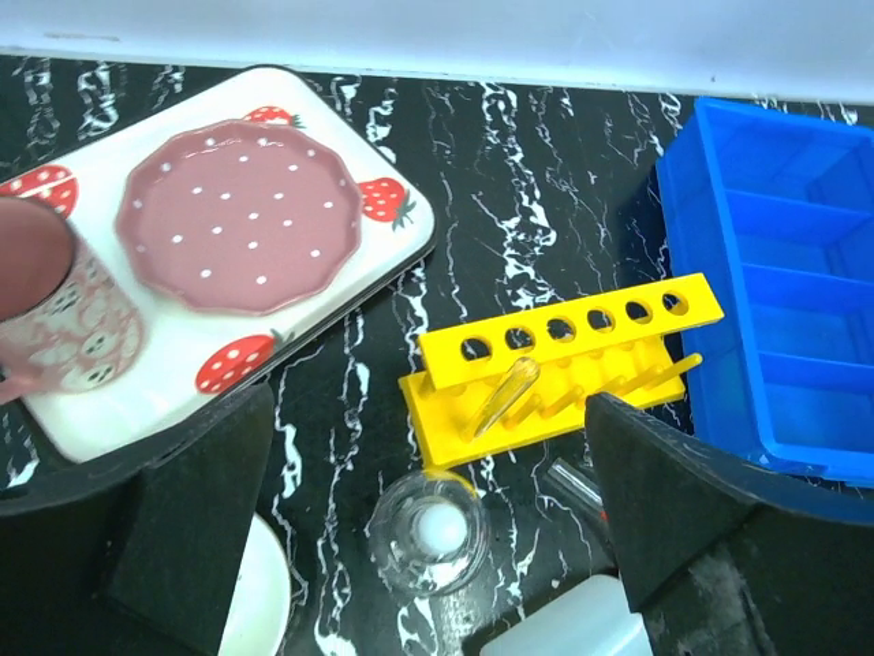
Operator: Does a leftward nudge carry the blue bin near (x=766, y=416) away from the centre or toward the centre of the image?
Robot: toward the centre
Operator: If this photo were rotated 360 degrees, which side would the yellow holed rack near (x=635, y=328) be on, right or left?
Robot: right
